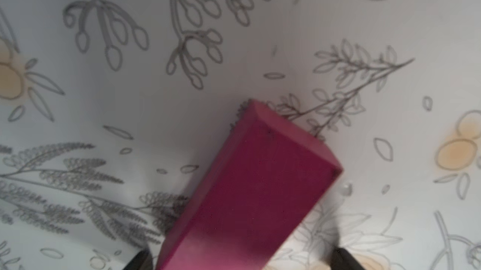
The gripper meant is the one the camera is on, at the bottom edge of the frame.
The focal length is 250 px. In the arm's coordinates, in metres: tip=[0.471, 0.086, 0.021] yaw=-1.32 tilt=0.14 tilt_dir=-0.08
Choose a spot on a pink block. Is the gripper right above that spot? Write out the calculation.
Pink block: pixel (273, 170)
Going straight down, the gripper lands at: (239, 260)
Offset right in the image: about 0.009 m
Offset up in the image: about 0.045 m
Image right, in the arm's axes = (cos(yaw), sin(yaw)) = (cos(-1.32), sin(-1.32)) = (0.248, -0.969)
Image up, in the arm's axes = (-sin(yaw), cos(yaw)) = (0.969, 0.248)
Move = offset right * image right + offset up * image up = 0.009 * (0.248, -0.969) + 0.045 * (0.969, 0.248) = (0.046, 0.002) m
Goal = tip + move = (0.471, 0.086) + (0.046, 0.002) = (0.517, 0.088) m
Distance to move = sqrt(0.046^2 + 0.002^2) = 0.046 m
Lined up (within 0.02 m)? 0.046 >= 0.02, so no
